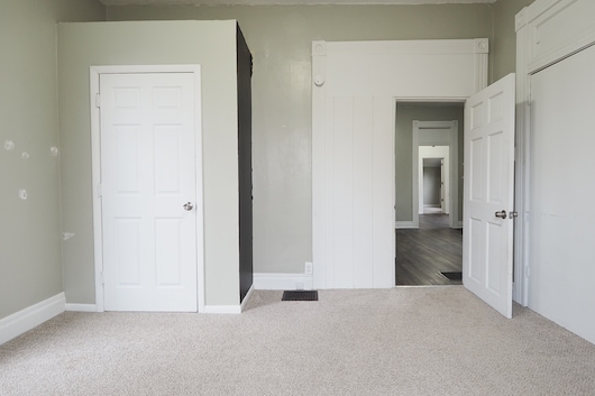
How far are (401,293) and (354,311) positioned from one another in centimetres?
71

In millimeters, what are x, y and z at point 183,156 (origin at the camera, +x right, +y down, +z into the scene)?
(-983, -363, 2746)

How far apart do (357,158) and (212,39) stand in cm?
179

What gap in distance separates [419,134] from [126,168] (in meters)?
6.51

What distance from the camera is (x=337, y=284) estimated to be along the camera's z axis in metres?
3.41

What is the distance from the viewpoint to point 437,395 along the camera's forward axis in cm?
171

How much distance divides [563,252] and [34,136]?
13.9 ft

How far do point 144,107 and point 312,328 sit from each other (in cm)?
231

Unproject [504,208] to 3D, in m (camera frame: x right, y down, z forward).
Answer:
(1.72, 0.08, 2.63)

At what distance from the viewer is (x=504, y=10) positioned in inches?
122

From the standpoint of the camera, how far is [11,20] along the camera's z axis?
7.51ft

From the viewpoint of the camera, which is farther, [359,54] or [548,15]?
[359,54]

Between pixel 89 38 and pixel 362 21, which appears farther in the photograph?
pixel 362 21

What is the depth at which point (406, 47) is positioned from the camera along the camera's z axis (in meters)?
3.28

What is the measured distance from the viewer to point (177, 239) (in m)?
2.79

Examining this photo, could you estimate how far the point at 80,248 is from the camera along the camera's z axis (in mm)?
2819

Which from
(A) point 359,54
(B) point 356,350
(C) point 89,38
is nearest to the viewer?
(B) point 356,350

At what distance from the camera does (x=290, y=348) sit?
2.21 metres

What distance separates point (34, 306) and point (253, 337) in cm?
176

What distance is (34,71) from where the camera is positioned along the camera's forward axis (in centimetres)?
249

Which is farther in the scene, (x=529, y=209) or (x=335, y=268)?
(x=335, y=268)

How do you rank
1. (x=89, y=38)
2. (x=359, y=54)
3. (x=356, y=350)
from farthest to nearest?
(x=359, y=54)
(x=89, y=38)
(x=356, y=350)

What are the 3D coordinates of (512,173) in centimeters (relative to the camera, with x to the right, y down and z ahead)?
(175, -20, 257)
